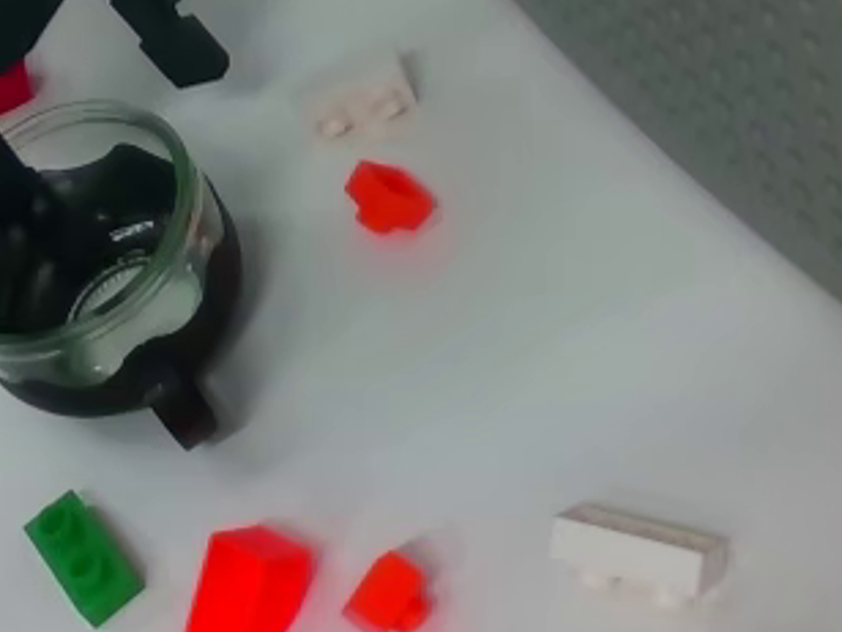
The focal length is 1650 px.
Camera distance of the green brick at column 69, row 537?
Roughly 40.3 centimeters.
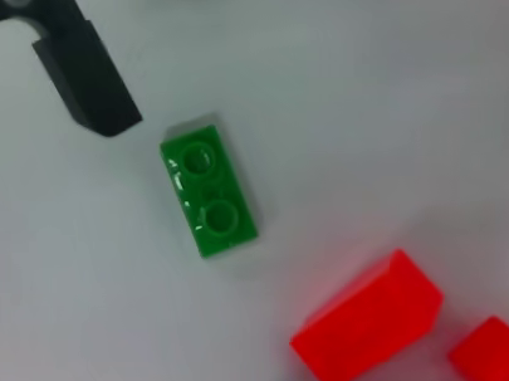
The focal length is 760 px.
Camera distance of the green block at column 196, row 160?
Roughly 19.6 centimeters.
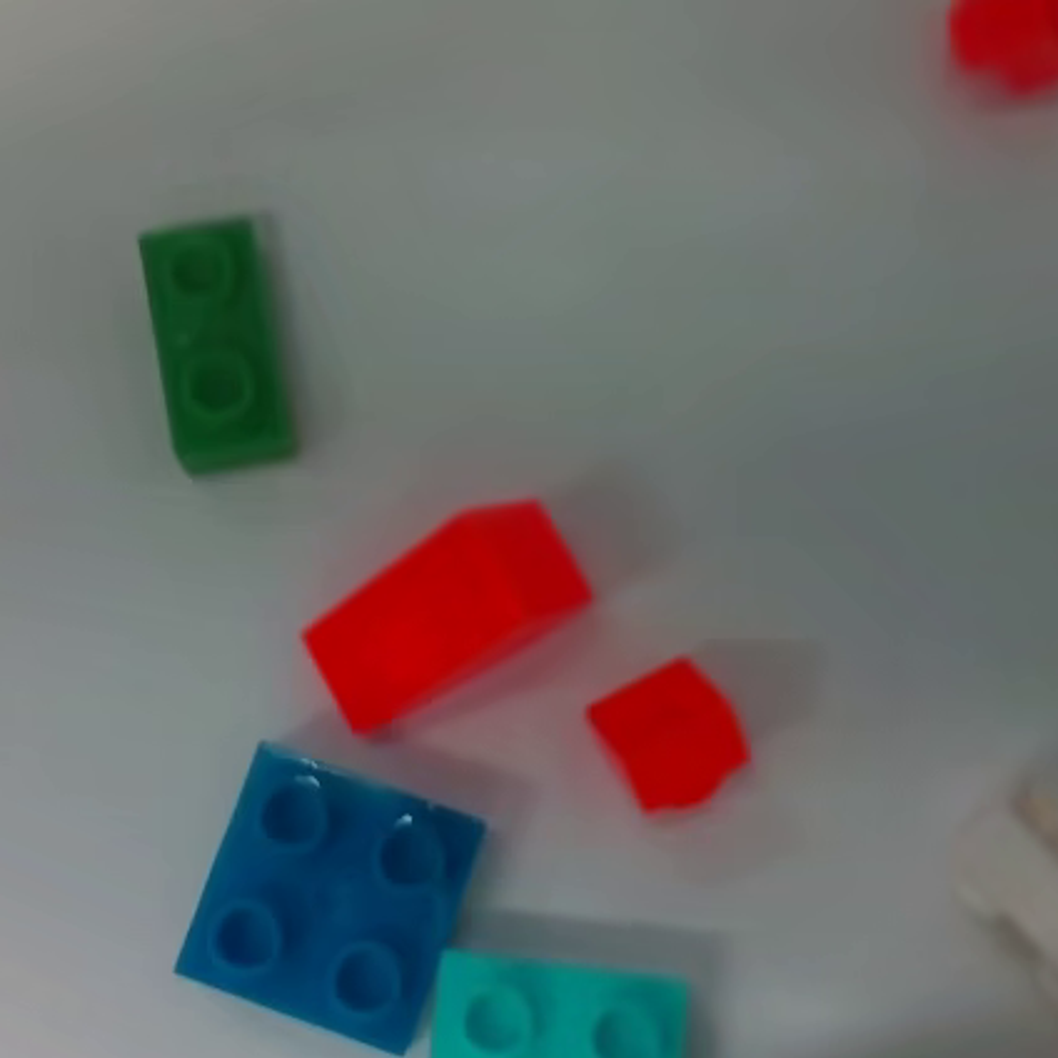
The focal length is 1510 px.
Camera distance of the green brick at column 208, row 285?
Roughly 20.5 centimeters.
